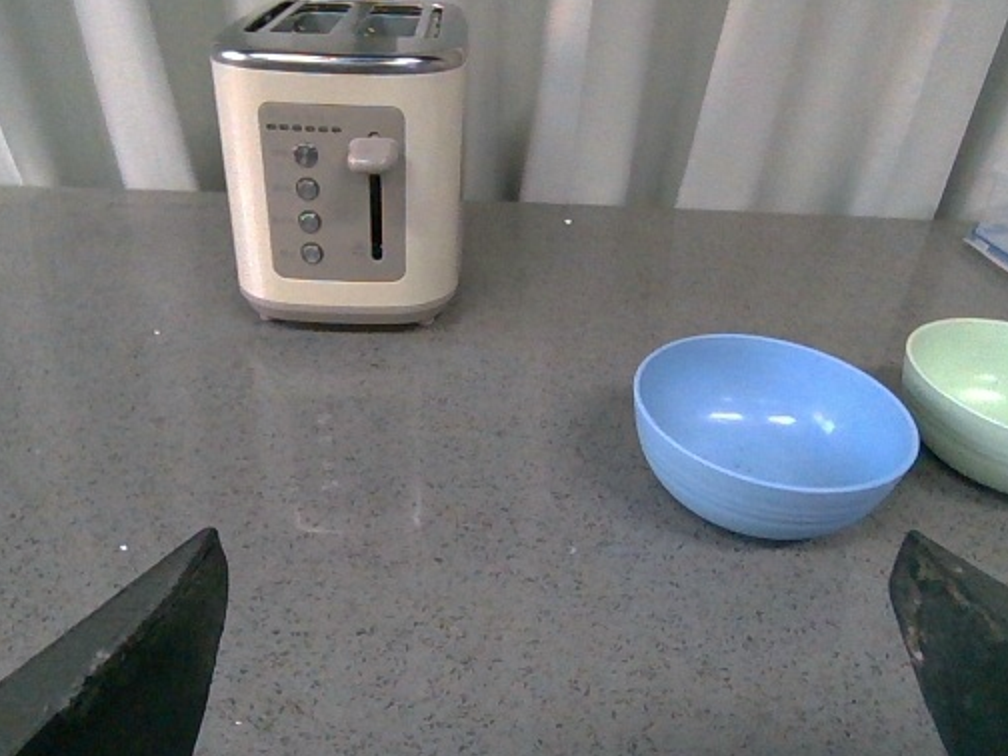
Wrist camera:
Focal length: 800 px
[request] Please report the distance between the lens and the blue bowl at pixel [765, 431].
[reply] 43.9 centimetres
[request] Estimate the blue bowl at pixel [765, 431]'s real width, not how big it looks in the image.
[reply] 12.6 centimetres
